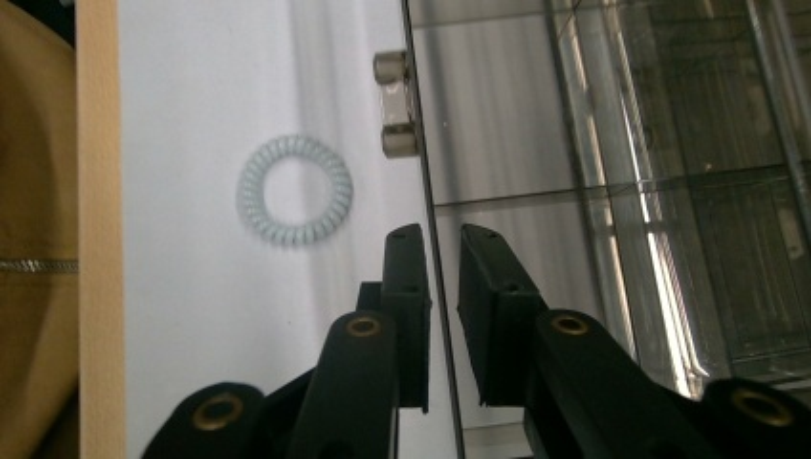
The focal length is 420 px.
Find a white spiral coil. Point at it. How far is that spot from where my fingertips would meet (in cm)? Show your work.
Where the fingertips would meet: pixel (437, 253), depth ≈ 11.2 cm
White spiral coil: pixel (291, 146), depth ≈ 20.4 cm
Ahead = object depth − fingertip depth = 20.4 − 11.2 = 9.2 cm
Right of the fingertips ≈ -6.4 cm
Down from the fingertips ≈ -4.7 cm
Straight-line distance = √(ahead² + right² + down²) = √(9.2² + (-6.4)² + (-4.7)²) = 12.2 cm
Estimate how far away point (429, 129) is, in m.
0.214
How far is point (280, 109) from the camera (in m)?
0.208
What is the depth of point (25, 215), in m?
0.215
